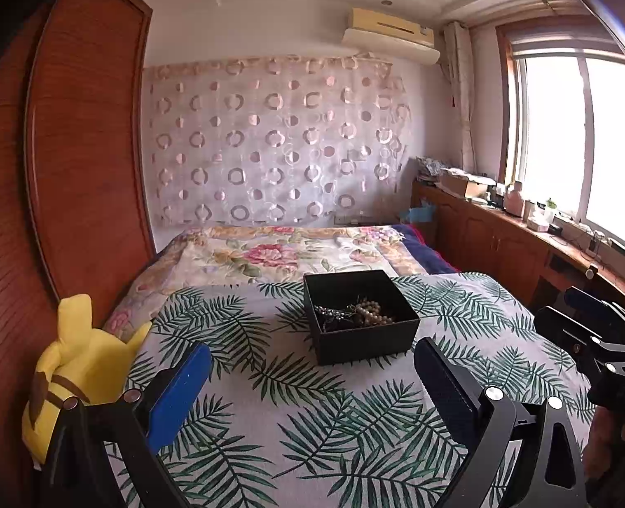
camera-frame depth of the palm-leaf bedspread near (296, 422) That's 0.22 m.
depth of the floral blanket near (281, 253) That's 1.25 m.
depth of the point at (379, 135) That's 2.00 m.
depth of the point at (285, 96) That's 1.78 m.
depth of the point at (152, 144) That's 1.72 m.
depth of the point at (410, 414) That's 0.22 m.
